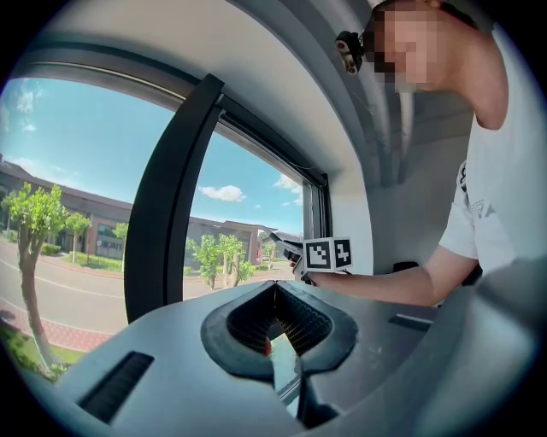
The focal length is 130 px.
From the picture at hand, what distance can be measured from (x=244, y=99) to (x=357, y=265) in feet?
3.49

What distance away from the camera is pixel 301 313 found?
0.239ft

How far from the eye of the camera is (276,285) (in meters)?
0.10

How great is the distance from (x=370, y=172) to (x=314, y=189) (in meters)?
0.90

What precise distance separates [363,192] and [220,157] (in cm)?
86.0

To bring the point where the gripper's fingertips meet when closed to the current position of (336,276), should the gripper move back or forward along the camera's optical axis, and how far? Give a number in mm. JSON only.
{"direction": "forward", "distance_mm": 149}

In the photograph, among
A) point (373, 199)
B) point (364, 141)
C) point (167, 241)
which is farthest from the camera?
point (373, 199)

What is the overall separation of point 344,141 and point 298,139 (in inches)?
10.23

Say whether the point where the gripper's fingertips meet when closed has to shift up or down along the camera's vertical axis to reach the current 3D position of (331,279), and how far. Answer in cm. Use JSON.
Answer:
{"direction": "down", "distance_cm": 8.5}

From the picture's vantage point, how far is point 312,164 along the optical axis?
0.86 metres

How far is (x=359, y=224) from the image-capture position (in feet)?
2.43

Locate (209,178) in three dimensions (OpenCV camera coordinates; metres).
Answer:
(-0.227, -0.138, 0.424)

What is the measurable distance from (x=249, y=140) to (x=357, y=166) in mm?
761

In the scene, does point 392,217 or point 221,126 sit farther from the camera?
point 392,217

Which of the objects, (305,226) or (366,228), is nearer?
(366,228)

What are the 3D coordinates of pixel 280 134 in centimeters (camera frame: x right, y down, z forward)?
(3.8, -44.6, 62.2)

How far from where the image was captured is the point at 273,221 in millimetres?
667

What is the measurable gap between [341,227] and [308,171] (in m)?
0.43

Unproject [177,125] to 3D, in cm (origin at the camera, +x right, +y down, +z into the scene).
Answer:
(-24.6, -23.7, 24.2)

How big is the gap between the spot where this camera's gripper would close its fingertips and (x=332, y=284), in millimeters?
212

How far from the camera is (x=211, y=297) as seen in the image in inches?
2.92

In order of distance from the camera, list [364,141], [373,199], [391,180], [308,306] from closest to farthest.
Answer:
[308,306] < [364,141] < [391,180] < [373,199]

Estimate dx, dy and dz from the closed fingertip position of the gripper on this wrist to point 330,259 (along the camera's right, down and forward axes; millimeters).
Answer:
(96, 23, 110)

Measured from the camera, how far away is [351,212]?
788 mm

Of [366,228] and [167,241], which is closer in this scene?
[167,241]

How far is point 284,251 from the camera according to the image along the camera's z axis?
332mm

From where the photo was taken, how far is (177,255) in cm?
24.2
